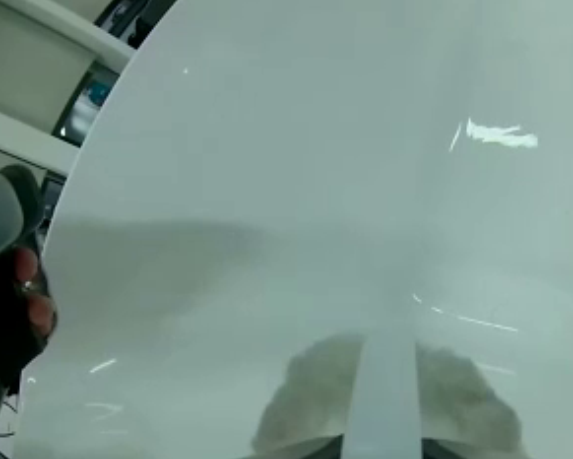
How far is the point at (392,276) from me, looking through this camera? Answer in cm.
38.1 cm
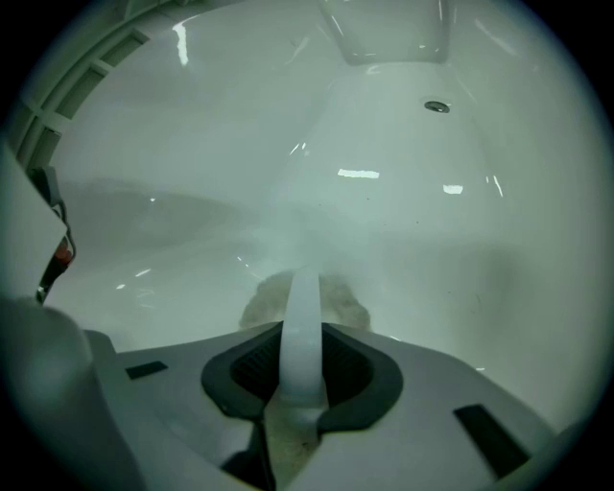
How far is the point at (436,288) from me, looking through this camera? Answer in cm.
14.8 cm
